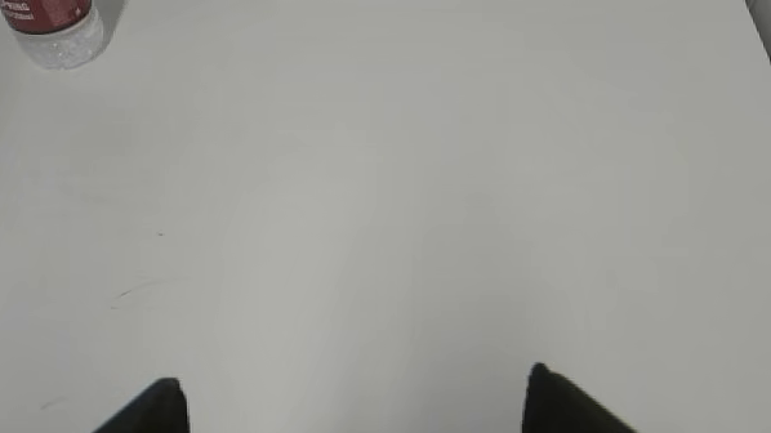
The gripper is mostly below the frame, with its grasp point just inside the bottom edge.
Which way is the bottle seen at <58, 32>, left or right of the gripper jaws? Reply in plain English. To center on the bottle seen at <58, 32>, the arm must translate left.
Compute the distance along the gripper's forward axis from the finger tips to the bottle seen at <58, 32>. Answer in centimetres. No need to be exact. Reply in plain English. The approach depth from the fingertips to the bottle seen at <58, 32> is about 39 cm.
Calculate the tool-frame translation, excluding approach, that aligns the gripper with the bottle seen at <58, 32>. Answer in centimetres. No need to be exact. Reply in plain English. To line the gripper up with the bottle seen at <58, 32> in its own frame, it should move 20 cm to the left and 5 cm up.
